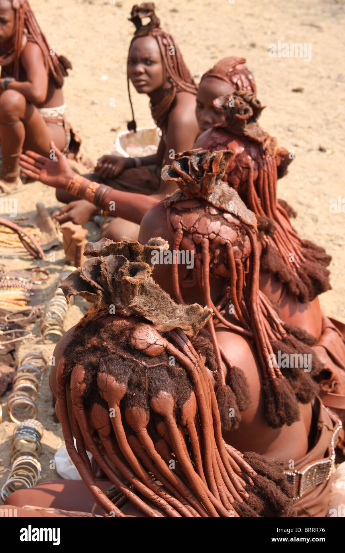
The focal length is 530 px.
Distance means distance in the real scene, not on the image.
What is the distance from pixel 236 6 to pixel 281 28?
1.72 metres

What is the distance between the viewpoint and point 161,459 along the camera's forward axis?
148cm

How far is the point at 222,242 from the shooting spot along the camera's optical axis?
192 centimetres

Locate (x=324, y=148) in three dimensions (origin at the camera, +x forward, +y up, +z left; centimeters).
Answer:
(709, 171, -202)

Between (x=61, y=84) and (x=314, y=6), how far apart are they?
28.1ft

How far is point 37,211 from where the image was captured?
5586 millimetres

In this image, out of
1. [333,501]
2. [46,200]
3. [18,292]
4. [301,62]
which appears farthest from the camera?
[301,62]

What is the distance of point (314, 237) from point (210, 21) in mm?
7562

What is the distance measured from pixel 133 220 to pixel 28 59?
335 cm

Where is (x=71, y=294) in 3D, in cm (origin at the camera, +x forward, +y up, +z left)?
(143, -5, 27)

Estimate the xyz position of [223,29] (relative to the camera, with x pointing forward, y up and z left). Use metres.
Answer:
(10.84, 5.04, -1.03)

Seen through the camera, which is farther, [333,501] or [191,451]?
[333,501]

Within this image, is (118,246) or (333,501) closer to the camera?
(118,246)

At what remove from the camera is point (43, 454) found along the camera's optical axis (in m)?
3.03

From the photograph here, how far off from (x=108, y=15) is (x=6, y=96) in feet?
21.5

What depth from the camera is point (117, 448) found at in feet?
4.90

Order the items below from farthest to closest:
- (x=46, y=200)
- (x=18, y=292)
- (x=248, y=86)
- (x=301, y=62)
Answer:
(x=301, y=62) > (x=46, y=200) > (x=18, y=292) > (x=248, y=86)

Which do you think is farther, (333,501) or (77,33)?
(77,33)

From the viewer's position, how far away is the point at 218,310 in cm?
207

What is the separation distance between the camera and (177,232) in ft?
6.39

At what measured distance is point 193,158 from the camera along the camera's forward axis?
6.51 feet

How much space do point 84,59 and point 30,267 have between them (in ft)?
20.1

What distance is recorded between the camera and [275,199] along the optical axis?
9.18 ft
